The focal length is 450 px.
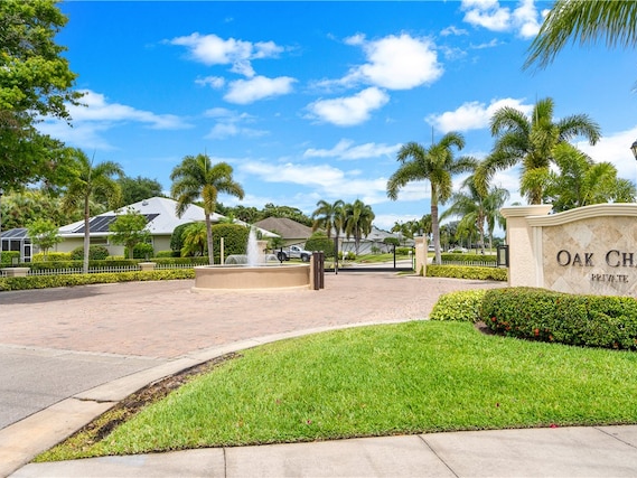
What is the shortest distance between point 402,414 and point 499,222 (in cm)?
5146

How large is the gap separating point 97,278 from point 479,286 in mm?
18315

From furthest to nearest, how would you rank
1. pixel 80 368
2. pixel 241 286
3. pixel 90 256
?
pixel 90 256, pixel 241 286, pixel 80 368

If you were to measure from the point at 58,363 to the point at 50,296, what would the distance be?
39.7 feet

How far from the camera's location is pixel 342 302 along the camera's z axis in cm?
1389

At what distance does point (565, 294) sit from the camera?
6.92 metres

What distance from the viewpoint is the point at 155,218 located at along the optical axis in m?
40.0

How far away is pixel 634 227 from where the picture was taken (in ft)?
24.4

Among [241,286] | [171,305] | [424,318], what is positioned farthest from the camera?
[241,286]

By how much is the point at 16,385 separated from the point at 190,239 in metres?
27.8

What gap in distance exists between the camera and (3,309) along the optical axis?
13255mm

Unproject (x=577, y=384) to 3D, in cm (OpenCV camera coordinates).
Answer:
(279, 157, 481)

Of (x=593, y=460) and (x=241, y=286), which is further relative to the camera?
(x=241, y=286)

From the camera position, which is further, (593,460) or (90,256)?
(90,256)

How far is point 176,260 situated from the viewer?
2839 cm

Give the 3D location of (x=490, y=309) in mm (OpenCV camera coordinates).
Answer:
(2859, 1169, 7384)

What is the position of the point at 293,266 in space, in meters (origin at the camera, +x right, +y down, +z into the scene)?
(-0.99, 1.13, 17.99)

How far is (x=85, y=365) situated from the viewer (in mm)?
6494

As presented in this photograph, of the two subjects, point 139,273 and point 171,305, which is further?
point 139,273

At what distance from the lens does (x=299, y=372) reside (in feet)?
17.7

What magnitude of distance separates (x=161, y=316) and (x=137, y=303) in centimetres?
325

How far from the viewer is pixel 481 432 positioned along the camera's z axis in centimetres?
387

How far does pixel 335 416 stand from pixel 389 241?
7242 centimetres
